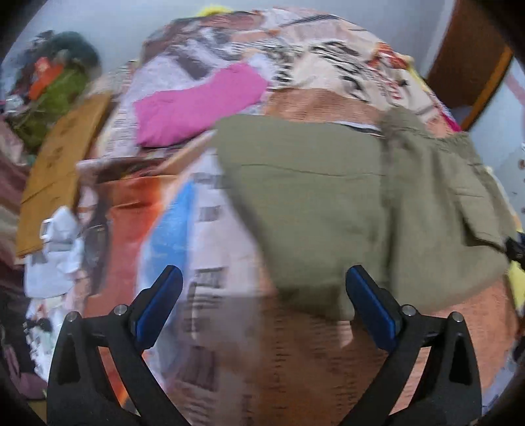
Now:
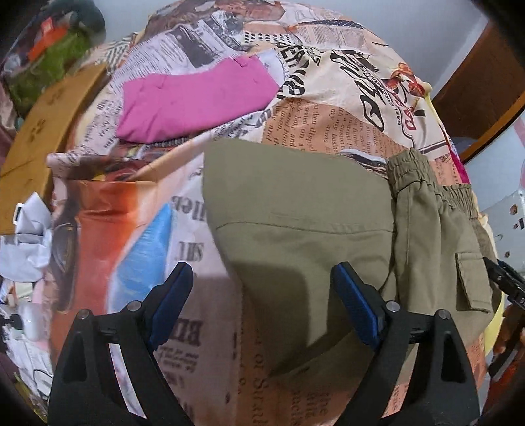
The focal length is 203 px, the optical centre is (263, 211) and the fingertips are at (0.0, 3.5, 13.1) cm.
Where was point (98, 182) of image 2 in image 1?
[125, 180]
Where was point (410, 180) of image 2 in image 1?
[396, 130]
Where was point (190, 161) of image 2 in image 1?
[203, 153]
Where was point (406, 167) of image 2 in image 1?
[391, 121]
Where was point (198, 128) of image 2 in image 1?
[206, 127]
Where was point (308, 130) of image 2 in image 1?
[300, 112]
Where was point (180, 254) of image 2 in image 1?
[200, 217]
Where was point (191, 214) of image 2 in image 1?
[208, 185]
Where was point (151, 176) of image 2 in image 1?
[171, 170]
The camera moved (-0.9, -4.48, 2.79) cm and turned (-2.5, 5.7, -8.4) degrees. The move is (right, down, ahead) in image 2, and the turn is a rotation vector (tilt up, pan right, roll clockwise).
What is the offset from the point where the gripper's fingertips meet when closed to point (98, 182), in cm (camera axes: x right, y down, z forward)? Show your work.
Same point in image 1: (125, 180)
Lens distortion: too large to triangulate
Estimated depth ≈ 17.1 cm
Right of the camera ≈ -18.8 cm
Down from the camera ≈ -3.3 cm
From the fingertips = (right, down, depth) - fingertips = (-18.8, -3.3, 17.1) - (0.0, 3.5, 13.1) = (-18.8, -6.8, 4.0) cm
If I closed now, would that point be between the fingertips? no
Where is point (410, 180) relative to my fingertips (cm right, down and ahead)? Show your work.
Same point in image 1: (396, 130)
Lens distortion: too large to triangulate
Estimated depth ≈ 13.8 cm
Right of the camera ≈ 12.6 cm
Down from the camera ≈ -2.7 cm
From the fingertips = (right, down, depth) - fingertips = (12.6, -2.7, 13.8) - (0.0, 3.5, 13.1) = (12.6, -6.2, 0.7) cm
If I closed now, would that point be between the fingertips? no
